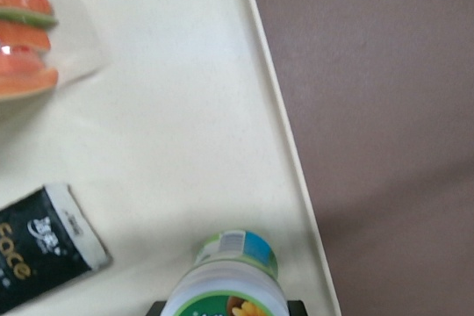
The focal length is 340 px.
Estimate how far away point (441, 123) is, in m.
0.198
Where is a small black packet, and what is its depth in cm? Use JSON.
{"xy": [39, 243], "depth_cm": 18.1}
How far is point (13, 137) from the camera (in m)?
0.201
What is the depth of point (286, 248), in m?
0.207
